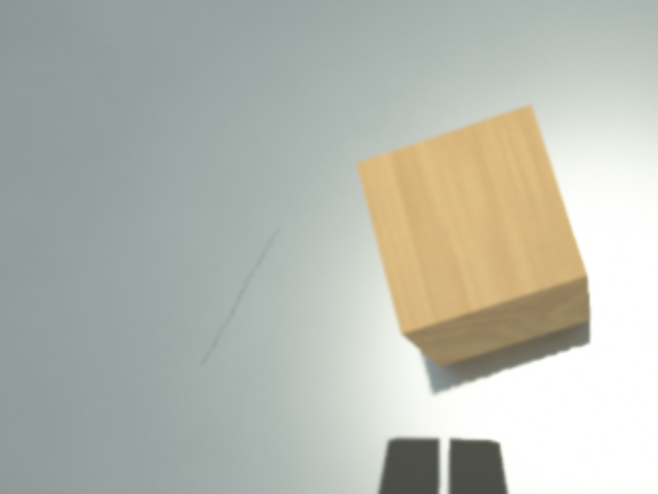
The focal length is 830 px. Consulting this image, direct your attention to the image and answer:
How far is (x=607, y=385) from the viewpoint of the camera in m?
0.18

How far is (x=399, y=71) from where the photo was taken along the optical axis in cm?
22.3

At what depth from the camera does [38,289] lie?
23.7 centimetres

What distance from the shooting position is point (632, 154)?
195mm

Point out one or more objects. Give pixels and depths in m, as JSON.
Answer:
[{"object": "cube", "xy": [476, 239], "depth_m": 0.161}]

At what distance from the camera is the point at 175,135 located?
23.9cm

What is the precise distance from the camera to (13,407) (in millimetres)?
228
